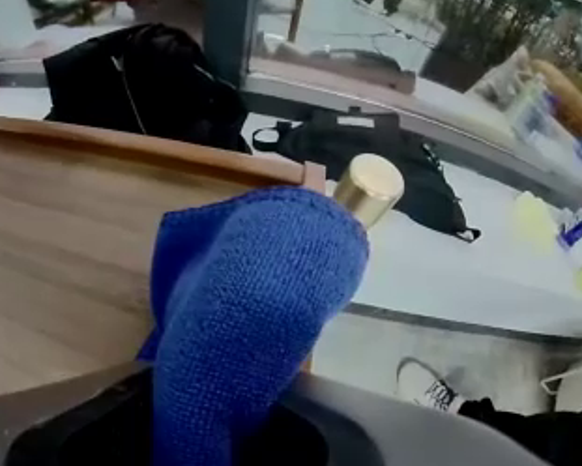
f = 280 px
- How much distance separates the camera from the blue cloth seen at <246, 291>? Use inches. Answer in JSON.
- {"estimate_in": 2.7}
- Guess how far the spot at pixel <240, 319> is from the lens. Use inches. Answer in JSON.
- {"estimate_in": 2.6}
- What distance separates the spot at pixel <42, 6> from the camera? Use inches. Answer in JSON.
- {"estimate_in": 28.4}
